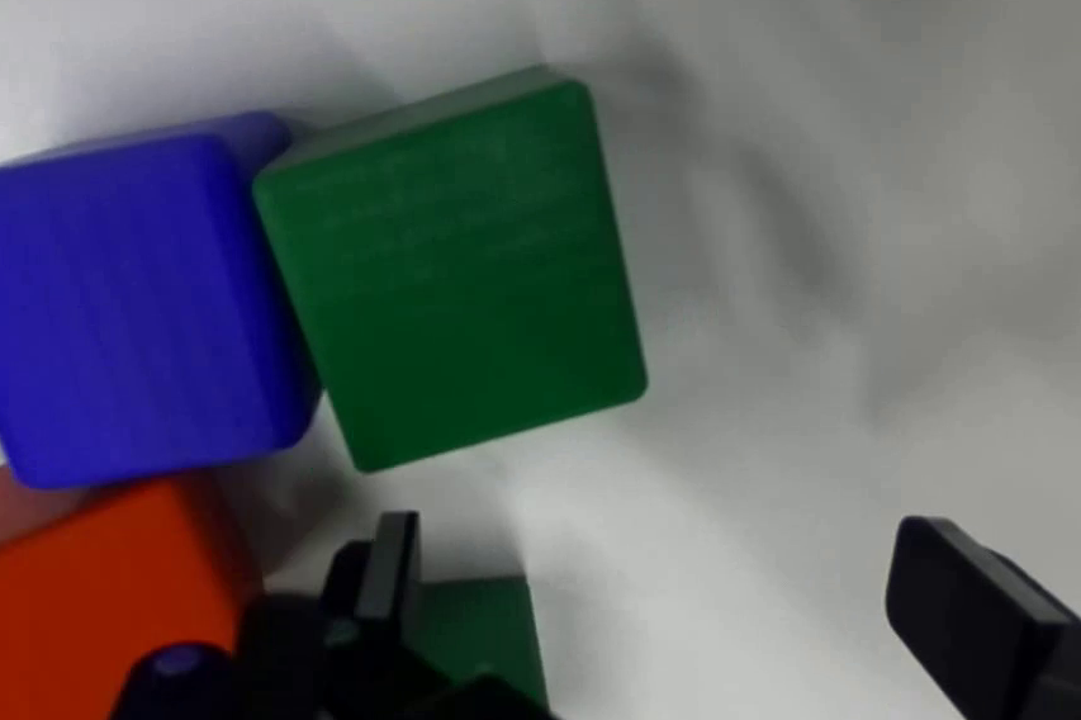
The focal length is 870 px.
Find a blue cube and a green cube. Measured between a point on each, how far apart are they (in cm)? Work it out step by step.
Blue cube: pixel (109, 312), depth ≈ 13.1 cm
Green cube: pixel (496, 634), depth ≈ 19.3 cm
Difference across the image ≈ 8.6 cm
Depth difference = 19.3 - 13.1 = 6.2 cm
Straight-line distance = sqrt(difference across the image^2 + depth difference^2) = sqrt(8.6^2 + 6.2^2) = 10.6 cm
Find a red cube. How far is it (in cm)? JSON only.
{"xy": [66, 642], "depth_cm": 15.6}
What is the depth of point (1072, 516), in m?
0.21
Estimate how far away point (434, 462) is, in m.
0.20
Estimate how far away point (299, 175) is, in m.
0.12
